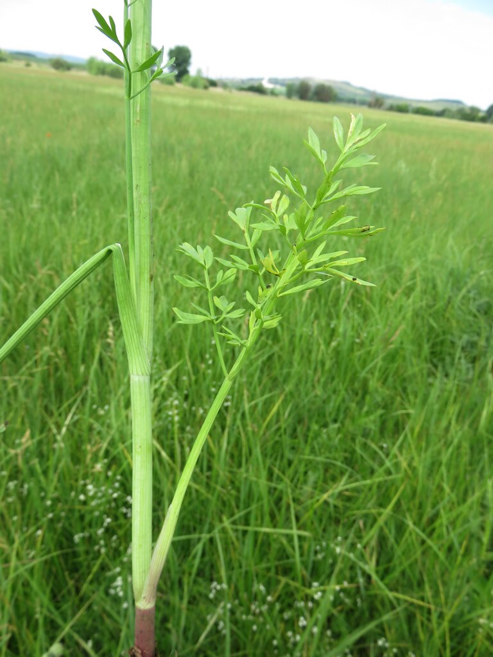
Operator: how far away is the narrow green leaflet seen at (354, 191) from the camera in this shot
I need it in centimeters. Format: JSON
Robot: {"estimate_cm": 26.1}
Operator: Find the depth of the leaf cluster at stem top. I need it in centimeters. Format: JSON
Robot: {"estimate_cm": 24.3}
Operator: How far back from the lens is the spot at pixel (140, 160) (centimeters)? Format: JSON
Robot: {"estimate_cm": 27.1}
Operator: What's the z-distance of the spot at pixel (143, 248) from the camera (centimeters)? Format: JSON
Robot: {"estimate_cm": 27.9}
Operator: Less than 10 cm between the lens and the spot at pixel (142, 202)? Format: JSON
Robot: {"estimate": false}
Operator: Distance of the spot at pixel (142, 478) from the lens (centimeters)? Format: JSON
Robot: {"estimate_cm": 28.7}
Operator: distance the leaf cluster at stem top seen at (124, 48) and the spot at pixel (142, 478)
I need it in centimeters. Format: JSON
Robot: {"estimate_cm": 17.0}
